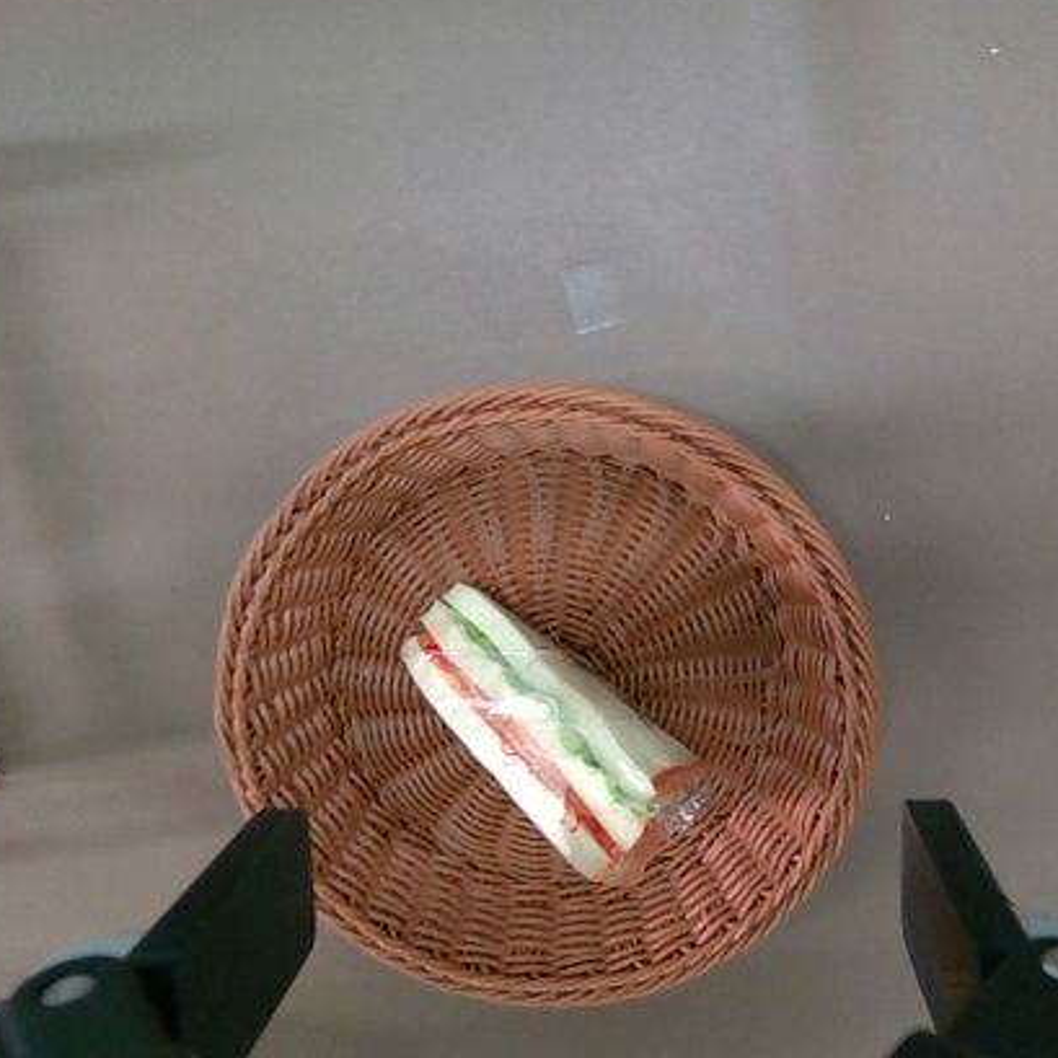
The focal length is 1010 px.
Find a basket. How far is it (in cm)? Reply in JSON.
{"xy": [332, 593], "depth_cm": 46.5}
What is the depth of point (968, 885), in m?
0.121
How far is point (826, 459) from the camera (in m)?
0.483
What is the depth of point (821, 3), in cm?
44.9
